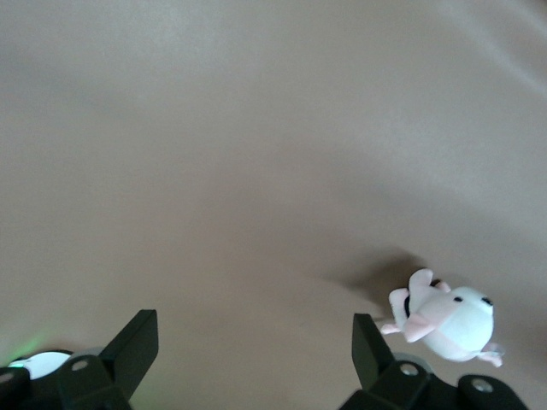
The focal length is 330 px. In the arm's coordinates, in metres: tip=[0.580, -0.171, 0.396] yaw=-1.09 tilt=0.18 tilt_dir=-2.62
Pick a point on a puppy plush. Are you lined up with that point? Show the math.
Puppy plush: pixel (444, 323)
Where the gripper would land: (267, 183)
Error right in the picture: about 0.246 m
Error up in the picture: about -0.180 m
Picture right, in the arm's axes = (cos(yaw), sin(yaw)) = (cos(-1.09), sin(-1.09)) = (0.462, -0.887)
Picture up, in the arm's axes = (-sin(yaw), cos(yaw)) = (0.887, 0.462)
Move = error right * picture right + error up * picture up = 0.246 * (0.462, -0.887) + (-0.180) * (0.887, 0.462) = (-0.046, -0.301) m
Goal = tip + move = (0.580, -0.171) + (-0.046, -0.301) = (0.534, -0.472) m
Length of the move = sqrt((-0.046)^2 + (-0.301)^2) = 0.304 m
Lined up (within 0.02 m)? 0.304 >= 0.02, so no
